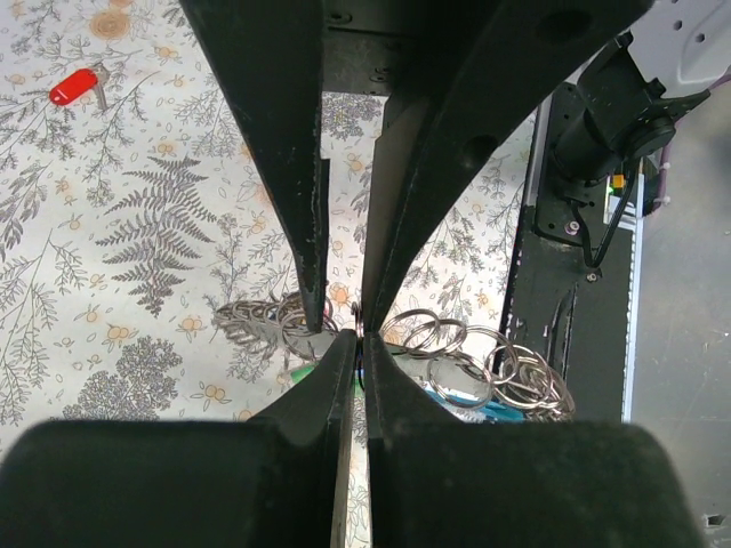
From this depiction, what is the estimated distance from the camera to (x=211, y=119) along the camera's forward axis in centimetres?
44.6

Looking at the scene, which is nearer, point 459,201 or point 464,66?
point 464,66

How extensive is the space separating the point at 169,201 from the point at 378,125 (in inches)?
8.81

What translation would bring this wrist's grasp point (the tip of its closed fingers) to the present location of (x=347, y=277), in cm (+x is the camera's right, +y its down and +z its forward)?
(-1.5, -2.0, 26.4)

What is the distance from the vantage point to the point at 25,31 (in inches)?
17.69

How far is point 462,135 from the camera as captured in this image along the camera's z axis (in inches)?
3.54

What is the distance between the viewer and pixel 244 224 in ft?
1.364

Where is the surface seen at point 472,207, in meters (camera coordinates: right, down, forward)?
(0.106, -0.074, 0.454)

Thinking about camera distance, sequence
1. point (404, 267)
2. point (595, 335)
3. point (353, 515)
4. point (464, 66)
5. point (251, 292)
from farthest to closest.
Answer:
1. point (595, 335)
2. point (251, 292)
3. point (353, 515)
4. point (404, 267)
5. point (464, 66)

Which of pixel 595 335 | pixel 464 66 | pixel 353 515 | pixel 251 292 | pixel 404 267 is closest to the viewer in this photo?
pixel 464 66

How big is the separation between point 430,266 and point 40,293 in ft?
1.125

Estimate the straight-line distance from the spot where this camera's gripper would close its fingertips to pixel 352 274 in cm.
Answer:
26.7

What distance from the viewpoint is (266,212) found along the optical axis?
1.385 feet

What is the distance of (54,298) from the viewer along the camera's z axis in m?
0.373

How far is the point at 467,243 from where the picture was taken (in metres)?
0.440

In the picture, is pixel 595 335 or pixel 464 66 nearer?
pixel 464 66

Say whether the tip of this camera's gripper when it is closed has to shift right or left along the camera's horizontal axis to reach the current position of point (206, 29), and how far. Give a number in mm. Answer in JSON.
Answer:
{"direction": "left", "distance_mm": 21}

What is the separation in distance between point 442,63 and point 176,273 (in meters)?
0.363

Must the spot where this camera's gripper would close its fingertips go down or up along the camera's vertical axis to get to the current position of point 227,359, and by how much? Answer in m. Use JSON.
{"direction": "down", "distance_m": 0.049}

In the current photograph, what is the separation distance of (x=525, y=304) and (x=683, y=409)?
17.6 cm

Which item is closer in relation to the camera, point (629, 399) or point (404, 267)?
point (404, 267)

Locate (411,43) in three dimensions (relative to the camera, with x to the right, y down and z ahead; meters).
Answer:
(0.010, -0.053, 0.100)

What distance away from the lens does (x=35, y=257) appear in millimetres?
381

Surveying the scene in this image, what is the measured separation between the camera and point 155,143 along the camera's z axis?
0.430m

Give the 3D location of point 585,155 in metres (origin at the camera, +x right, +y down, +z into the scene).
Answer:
(0.214, -0.122, 0.435)

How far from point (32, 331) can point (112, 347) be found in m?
0.066
